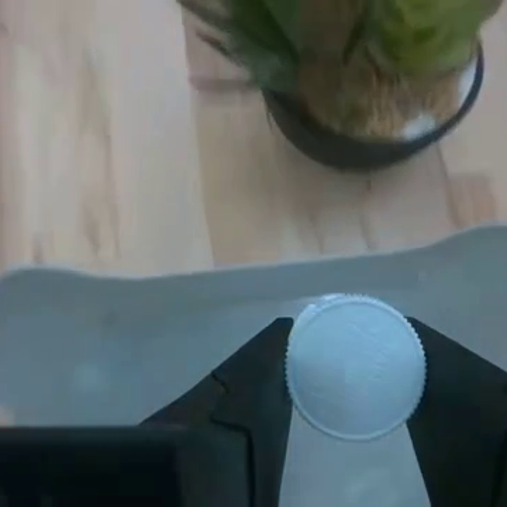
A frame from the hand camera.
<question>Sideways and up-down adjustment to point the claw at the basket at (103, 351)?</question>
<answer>Left 10.0 cm, down 5.6 cm</answer>
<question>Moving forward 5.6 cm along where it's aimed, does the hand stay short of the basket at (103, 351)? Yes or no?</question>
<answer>Yes</answer>
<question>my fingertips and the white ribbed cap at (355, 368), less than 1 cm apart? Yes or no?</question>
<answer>No</answer>
